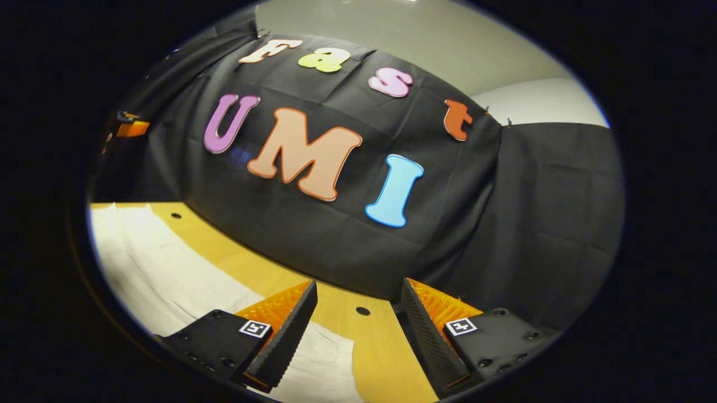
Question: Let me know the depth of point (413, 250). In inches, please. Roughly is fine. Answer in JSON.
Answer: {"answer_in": 28}

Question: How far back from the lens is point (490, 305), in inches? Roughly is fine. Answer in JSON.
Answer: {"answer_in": 22}

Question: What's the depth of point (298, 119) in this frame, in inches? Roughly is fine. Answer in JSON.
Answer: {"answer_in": 23}

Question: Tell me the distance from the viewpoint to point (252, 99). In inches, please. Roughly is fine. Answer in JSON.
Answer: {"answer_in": 20}

